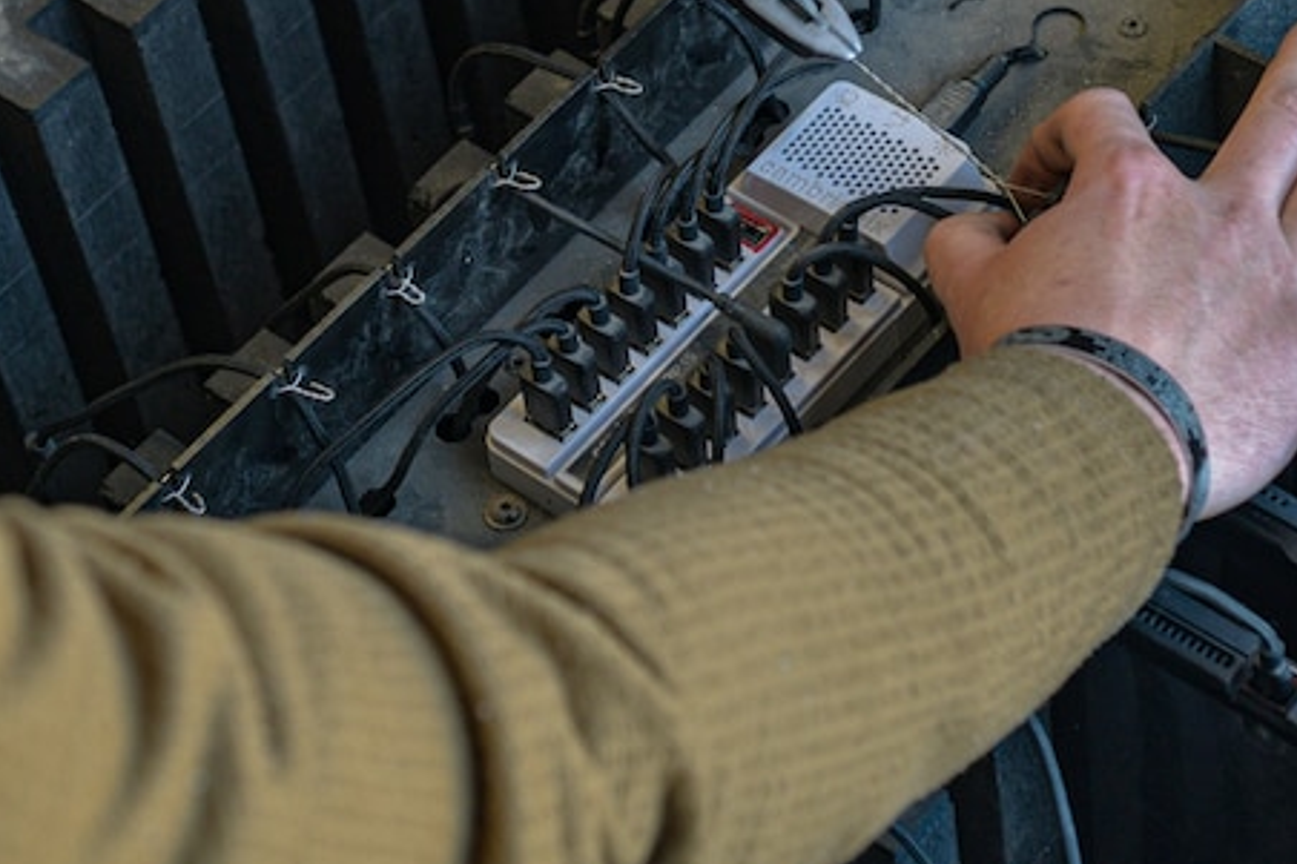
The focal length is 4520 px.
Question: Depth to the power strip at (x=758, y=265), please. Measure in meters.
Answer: Roughly 1.38 m.

